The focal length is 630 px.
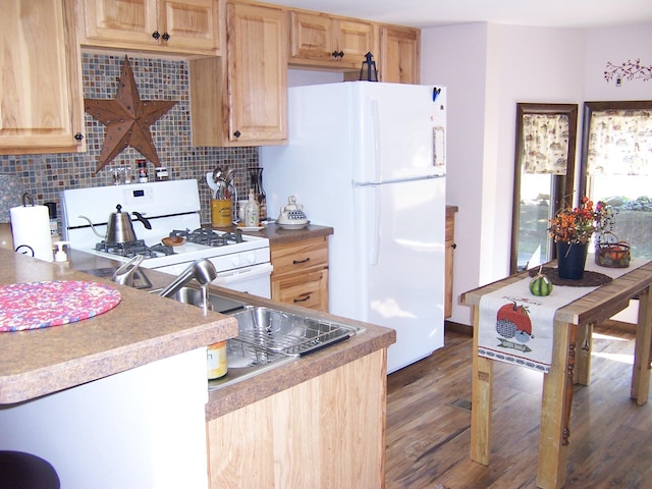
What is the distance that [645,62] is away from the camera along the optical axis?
4.45m

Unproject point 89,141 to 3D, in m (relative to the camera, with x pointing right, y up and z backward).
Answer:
(-1.22, 0.53, -3.26)

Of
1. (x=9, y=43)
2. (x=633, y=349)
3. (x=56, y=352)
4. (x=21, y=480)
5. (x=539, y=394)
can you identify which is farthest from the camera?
(x=633, y=349)

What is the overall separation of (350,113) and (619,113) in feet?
7.85

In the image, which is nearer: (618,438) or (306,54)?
(618,438)

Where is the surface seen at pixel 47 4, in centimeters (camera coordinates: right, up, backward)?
(-118, 101, -268)

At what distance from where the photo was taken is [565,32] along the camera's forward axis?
182 inches

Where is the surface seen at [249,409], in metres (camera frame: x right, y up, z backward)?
(-0.17, -0.37, -1.41)

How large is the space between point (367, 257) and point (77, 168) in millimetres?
1587

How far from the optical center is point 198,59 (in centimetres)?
351

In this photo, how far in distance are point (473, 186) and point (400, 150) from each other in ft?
3.21

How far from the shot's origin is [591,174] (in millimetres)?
4801

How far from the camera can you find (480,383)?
273cm

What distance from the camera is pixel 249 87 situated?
3.48 m

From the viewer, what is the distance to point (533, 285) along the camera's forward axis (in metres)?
2.68

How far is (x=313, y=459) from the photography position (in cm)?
160

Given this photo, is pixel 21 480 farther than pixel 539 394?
No

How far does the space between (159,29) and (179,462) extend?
2388 millimetres

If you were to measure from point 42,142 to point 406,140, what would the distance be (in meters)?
1.91

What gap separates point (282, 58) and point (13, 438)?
2.52 meters

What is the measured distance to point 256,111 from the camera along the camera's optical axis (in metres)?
3.53

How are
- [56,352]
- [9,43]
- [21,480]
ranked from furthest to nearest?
1. [9,43]
2. [21,480]
3. [56,352]

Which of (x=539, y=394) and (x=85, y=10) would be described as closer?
(x=85, y=10)
